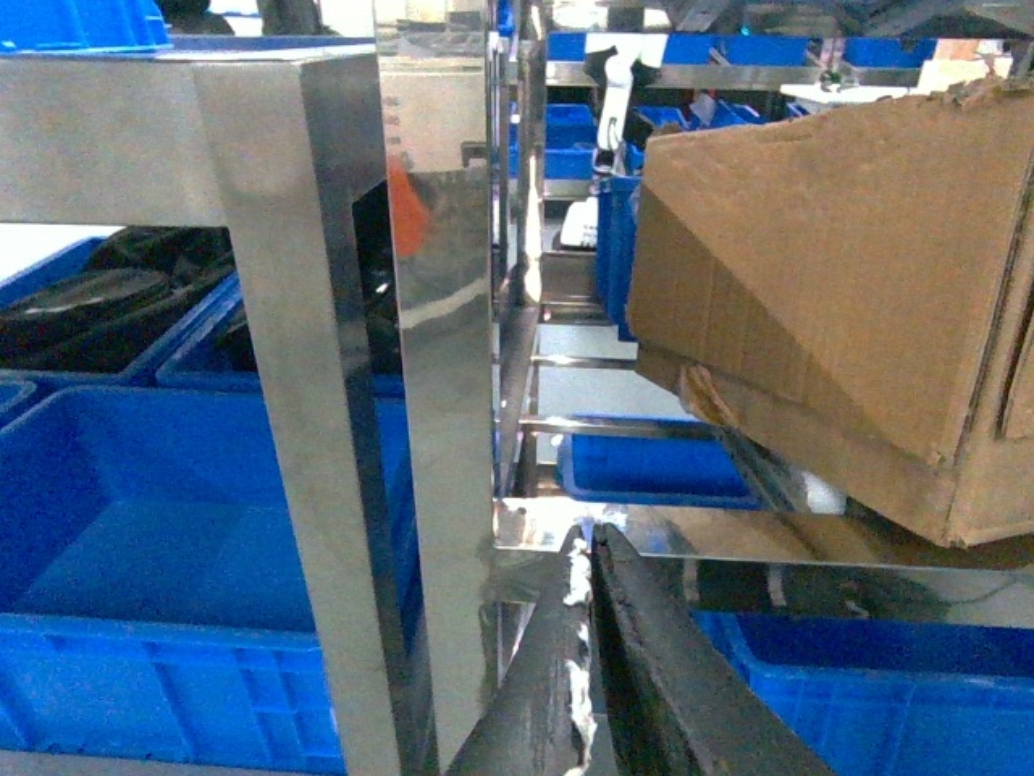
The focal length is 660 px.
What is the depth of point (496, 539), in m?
0.321
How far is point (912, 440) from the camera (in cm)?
29.6
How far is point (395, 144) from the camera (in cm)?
23.7
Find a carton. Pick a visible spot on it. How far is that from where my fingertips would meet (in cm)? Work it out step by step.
Where the fingertips would meet: pixel (588, 550), depth ~ 10.0 cm
Carton: pixel (840, 307), depth ~ 32.9 cm
Ahead = object depth - fingertip depth = 32.9 - 10.0 = 22.9 cm
Right of the fingertips ~ 14.7 cm
Down from the fingertips ~ -7.1 cm
Total distance = sqrt(ahead**2 + right**2 + down**2) = sqrt(22.9**2 + 14.7**2 + (-7.1)**2) = 28.1 cm
